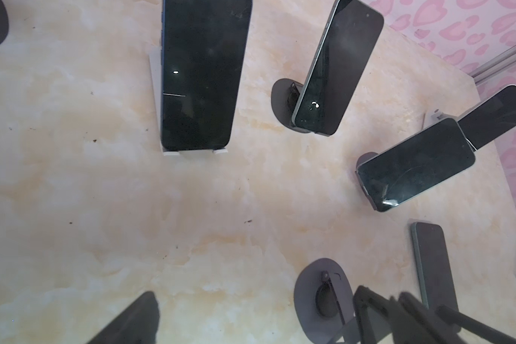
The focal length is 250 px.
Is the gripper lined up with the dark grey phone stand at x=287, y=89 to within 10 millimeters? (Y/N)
N

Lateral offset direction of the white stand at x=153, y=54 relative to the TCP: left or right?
The answer is left.

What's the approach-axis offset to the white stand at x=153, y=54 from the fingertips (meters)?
Roughly 0.255 meters ahead of the tips.

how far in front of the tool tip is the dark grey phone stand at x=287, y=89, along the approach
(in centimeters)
Roughly 32.3 centimeters ahead of the tips.

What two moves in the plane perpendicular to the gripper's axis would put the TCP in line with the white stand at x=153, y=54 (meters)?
You'd move 0.135 meters left and 0.060 meters up.

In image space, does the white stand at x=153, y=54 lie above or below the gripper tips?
The white stand at x=153, y=54 appears above the gripper tips in the picture.

